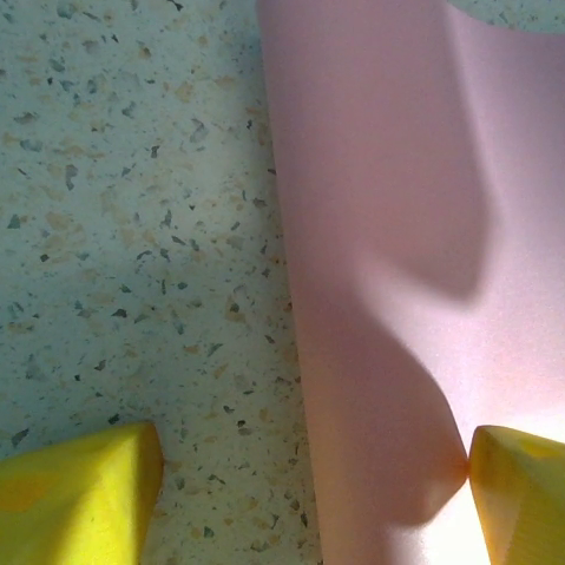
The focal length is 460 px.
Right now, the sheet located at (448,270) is 4.8 cm from the gripper tips.
